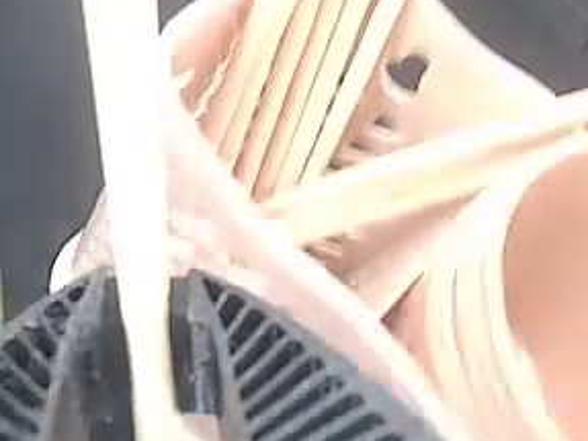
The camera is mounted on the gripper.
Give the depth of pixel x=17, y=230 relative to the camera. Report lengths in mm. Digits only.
315
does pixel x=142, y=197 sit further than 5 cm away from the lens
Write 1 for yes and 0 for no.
1
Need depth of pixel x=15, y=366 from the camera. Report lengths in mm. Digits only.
105
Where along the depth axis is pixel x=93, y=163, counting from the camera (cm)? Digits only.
33.4
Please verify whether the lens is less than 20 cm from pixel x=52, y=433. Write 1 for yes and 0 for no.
1
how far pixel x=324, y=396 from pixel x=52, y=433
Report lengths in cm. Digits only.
3.0
